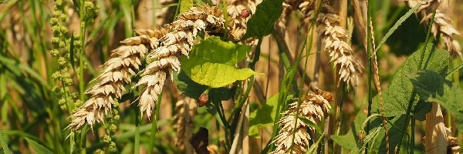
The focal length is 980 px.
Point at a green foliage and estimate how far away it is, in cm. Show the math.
Location: (216, 62)
Opposite edges: (181, 64), (257, 73)
Size in pixels = sqrt((257 - 181)^2 + (73 - 64)^2) = 77 px
True size ≈ 5.0 cm
Distance = focal length * true size / size in pixels = 980 * 5.0 / 77 = 63.6 cm
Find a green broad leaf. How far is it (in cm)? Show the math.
Location: (406, 86)
Opposite edges: (387, 115), (437, 49)
Size in pixels = sqrt((437 - 387)^2 + (115 - 49)^2) = 83 px
True size ≈ 5.5 cm
Distance = focal length * true size / size in pixels = 980 * 5.5 / 83 = 64.9 cm
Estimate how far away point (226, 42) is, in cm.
64.1
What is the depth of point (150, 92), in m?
0.579
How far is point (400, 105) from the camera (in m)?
0.645
